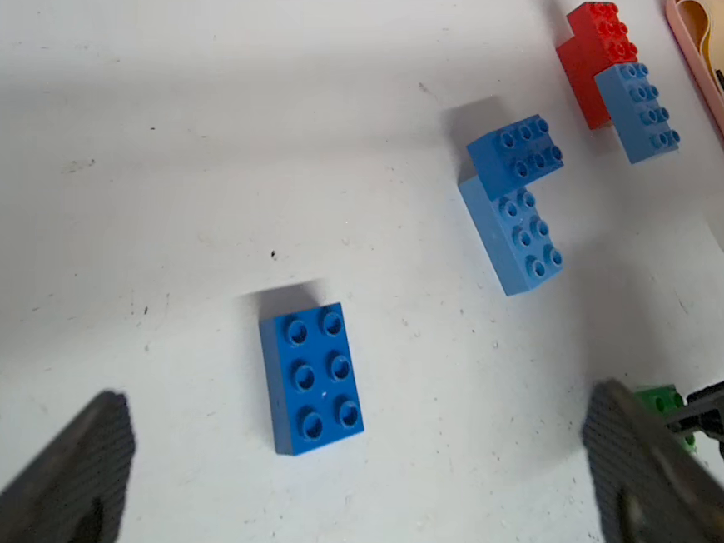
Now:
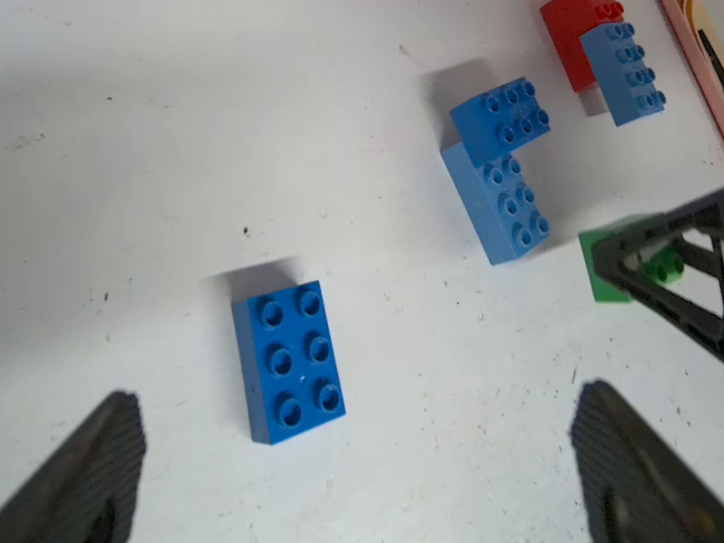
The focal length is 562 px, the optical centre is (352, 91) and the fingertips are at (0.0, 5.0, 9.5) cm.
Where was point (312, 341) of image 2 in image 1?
[333, 359]
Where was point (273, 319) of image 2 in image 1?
[297, 337]
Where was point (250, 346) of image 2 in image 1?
[275, 362]
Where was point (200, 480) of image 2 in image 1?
[227, 487]
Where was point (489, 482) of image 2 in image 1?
[503, 509]
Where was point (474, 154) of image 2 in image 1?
[490, 187]
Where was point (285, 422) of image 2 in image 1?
[307, 435]
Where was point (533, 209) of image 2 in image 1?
[547, 242]
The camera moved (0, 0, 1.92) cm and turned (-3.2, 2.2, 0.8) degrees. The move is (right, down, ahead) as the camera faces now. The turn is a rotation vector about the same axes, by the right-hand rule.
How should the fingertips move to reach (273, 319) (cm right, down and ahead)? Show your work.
Match in image 1: (297, 337)
Lens distortion: small, but non-square pixels can throw off triangulation
Estimated depth ≈ 21.7 cm
Right of the camera ≈ -3.1 cm
Down from the camera ≈ 8.3 cm
Offset = (right, down, depth) - fingertips = (-3.1, 8.3, 21.7) - (0.0, 5.0, 9.5) = (-3.1, 3.3, 12.2) cm
Between the fingers? no
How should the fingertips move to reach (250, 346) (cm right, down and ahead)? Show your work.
Match in image 1: (275, 362)
Lens distortion: small, but non-square pixels can throw off triangulation
Estimated depth ≈ 21.2 cm
Right of the camera ≈ -3.9 cm
Down from the camera ≈ 9.0 cm
Offset = (right, down, depth) - fingertips = (-3.9, 9.0, 21.2) - (0.0, 5.0, 9.5) = (-3.9, 4.0, 11.7) cm
Between the fingers? no
